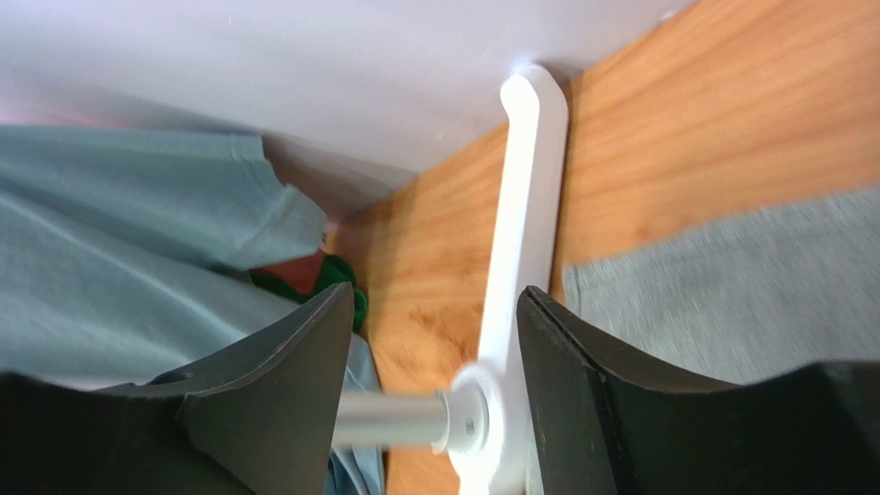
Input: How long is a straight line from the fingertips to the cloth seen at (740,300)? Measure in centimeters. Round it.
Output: 10 cm
